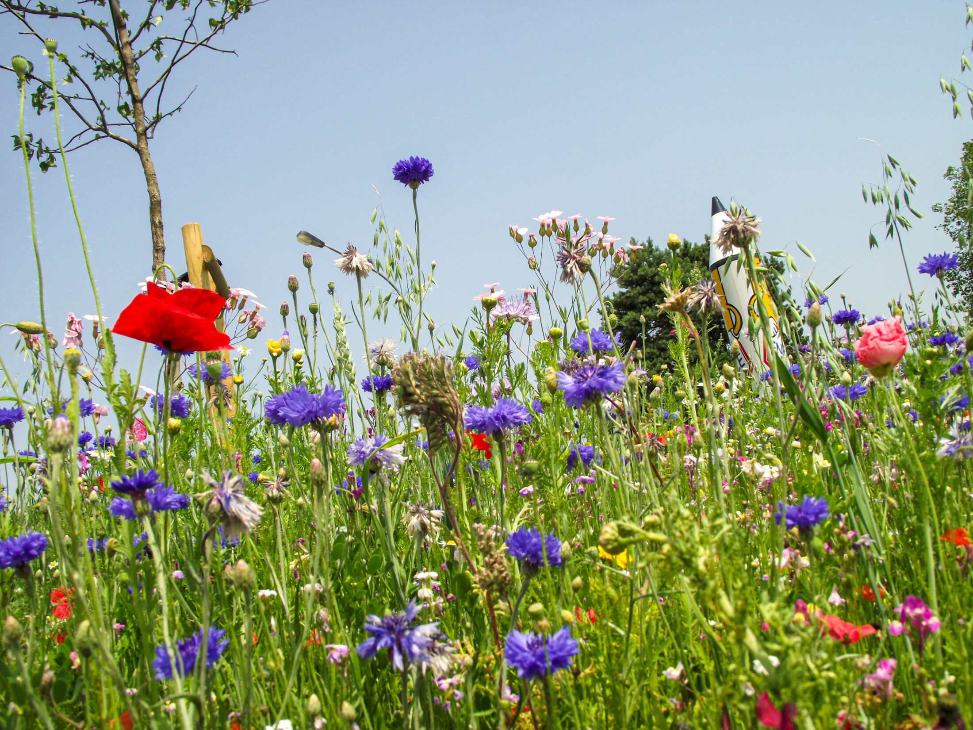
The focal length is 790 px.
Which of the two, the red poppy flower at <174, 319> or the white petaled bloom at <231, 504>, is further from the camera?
the red poppy flower
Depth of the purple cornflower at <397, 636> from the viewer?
37.9 cm
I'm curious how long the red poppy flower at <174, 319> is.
7.0 cm
